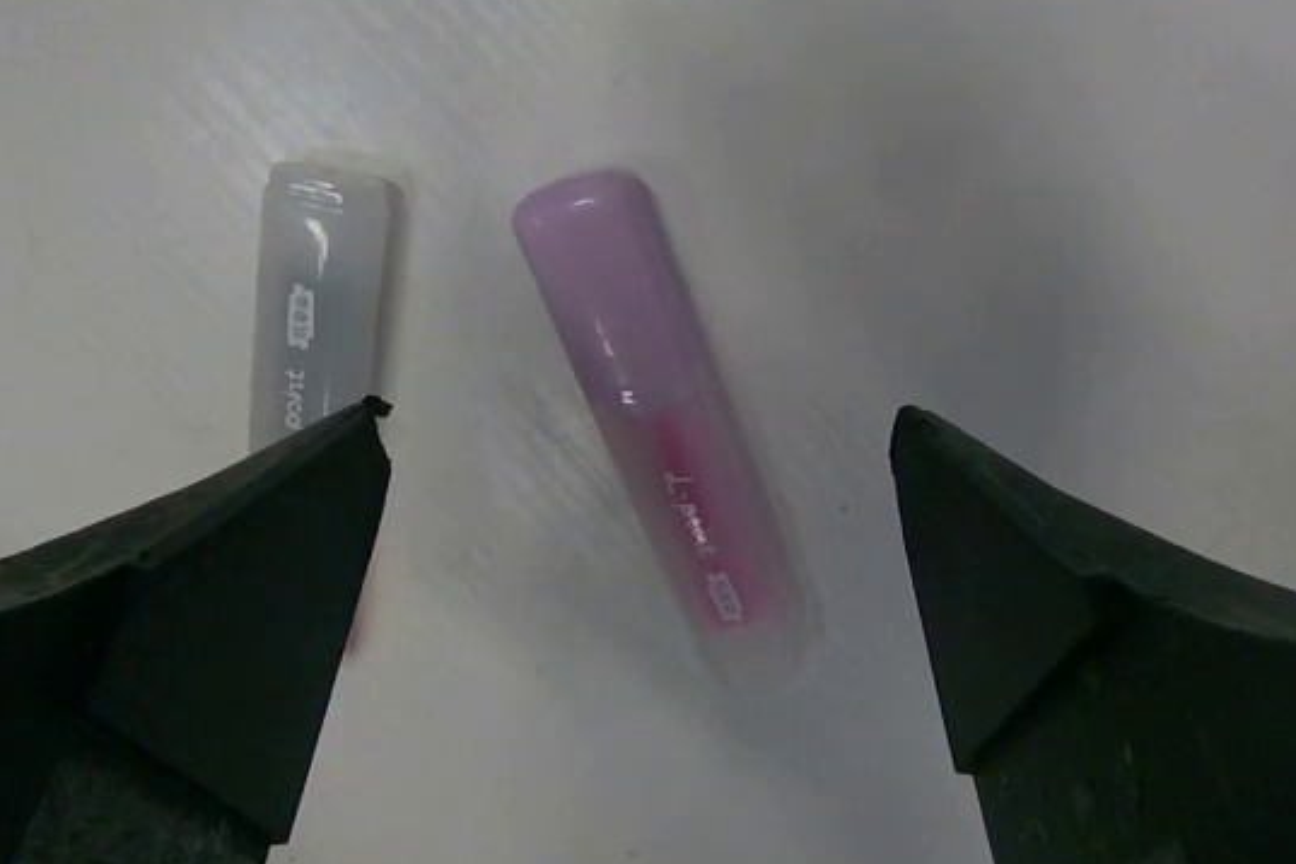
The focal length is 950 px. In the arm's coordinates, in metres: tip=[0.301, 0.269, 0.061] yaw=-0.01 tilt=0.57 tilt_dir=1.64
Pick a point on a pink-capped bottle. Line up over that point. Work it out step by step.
Pink-capped bottle: at (590, 230)
Spot straight below the gripper: (651, 359)
Error right in the image: about -0.011 m
Error up in the image: about 0.026 m
Image right, in the arm's axes = (cos(yaw), sin(yaw)) = (cos(-0.01), sin(-0.01)) = (1.000, -0.010)
Image up, in the arm's axes = (-sin(yaw), cos(yaw)) = (0.010, 1.000)
Move = error right * image right + error up * image up = -0.011 * (1.000, -0.010) + 0.026 * (0.010, 1.000) = (-0.011, 0.026) m
New position = tip + move = (0.301, 0.269) + (-0.011, 0.026) = (0.290, 0.295) m
Distance to move = sqrt((-0.011)^2 + 0.026^2) = 0.028 m
Lined up to begin with (within 0.02 m)? 0.028 >= 0.02, so no
